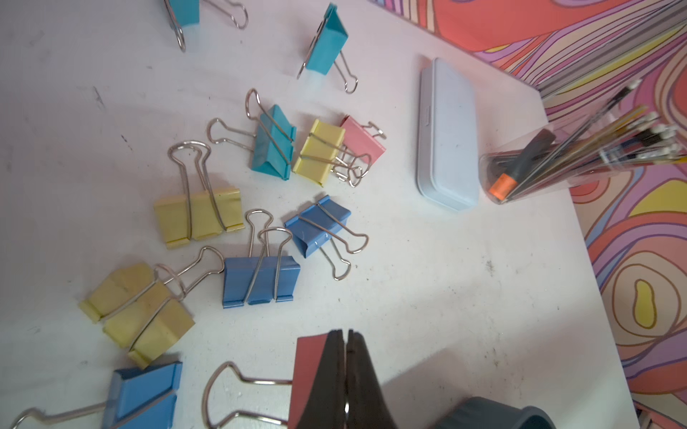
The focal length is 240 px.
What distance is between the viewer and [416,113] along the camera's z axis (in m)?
0.335

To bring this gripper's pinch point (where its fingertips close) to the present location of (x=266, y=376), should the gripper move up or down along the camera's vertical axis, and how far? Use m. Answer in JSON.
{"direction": "down", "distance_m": 0.064}

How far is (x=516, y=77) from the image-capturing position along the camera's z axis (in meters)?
0.598

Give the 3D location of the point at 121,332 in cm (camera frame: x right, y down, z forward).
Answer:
(-12.9, 6.6, 13.9)

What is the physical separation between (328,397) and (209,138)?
19.4 centimetres

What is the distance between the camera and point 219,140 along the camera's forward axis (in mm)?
196

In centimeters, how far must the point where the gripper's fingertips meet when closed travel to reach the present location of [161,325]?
11.6

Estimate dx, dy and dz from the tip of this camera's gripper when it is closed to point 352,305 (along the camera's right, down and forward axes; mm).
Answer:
(8, 33, 129)

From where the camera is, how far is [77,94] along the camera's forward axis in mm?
159

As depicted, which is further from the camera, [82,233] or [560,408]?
[560,408]

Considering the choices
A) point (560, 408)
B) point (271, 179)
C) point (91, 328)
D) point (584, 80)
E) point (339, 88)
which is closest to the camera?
point (91, 328)

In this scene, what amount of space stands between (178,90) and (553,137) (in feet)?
1.404

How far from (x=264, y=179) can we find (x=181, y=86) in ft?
0.303

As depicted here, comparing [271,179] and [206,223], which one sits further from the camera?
[271,179]

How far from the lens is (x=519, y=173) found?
1.157 feet

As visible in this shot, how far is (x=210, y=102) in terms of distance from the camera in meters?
0.200

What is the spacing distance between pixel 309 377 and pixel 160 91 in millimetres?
215

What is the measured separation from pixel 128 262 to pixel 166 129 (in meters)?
0.092

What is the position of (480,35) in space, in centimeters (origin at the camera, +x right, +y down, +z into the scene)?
(26.6, -32.1, 46.9)

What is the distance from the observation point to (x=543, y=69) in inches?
23.06

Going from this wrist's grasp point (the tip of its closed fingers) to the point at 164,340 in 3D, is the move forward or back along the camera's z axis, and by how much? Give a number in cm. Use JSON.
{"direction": "forward", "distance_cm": 4.7}

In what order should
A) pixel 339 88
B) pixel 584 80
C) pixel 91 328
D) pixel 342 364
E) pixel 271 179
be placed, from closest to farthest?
pixel 342 364, pixel 91 328, pixel 271 179, pixel 339 88, pixel 584 80

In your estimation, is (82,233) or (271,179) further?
(271,179)

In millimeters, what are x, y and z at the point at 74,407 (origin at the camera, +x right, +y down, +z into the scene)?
(-147, 100, 130)

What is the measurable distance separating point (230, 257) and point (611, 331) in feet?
2.684

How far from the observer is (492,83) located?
0.480m

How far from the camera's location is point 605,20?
0.476m
